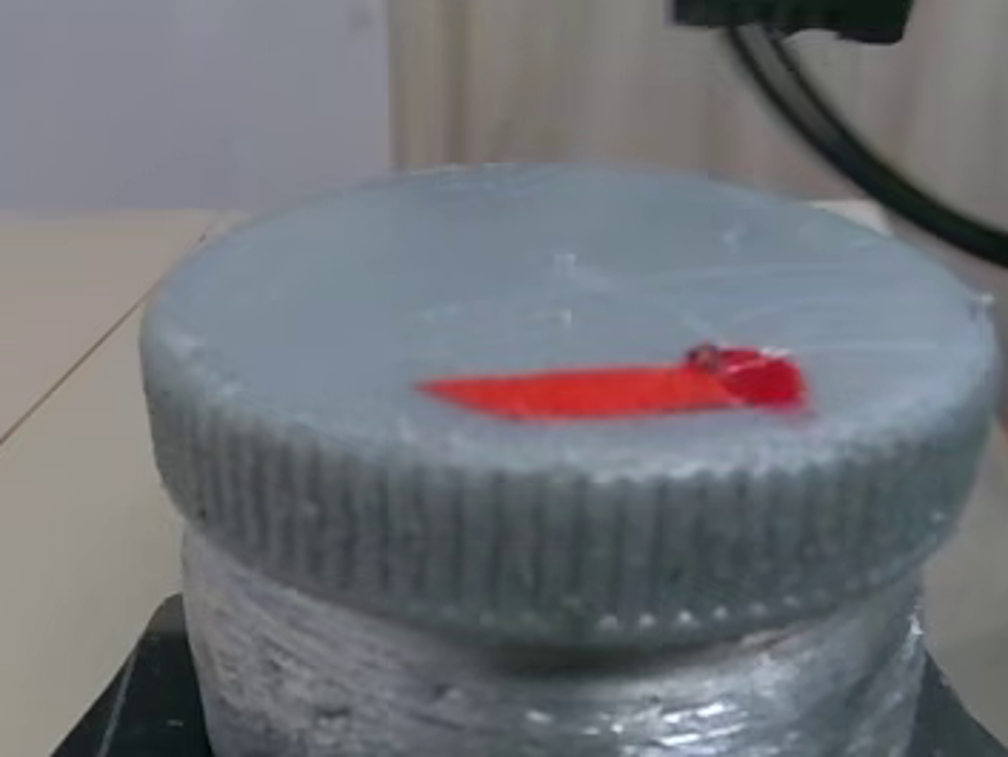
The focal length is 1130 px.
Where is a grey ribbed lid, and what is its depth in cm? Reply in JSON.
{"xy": [703, 258], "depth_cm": 6.7}
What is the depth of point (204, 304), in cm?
6.2
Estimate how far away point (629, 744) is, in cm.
5.5
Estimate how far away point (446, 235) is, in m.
0.071
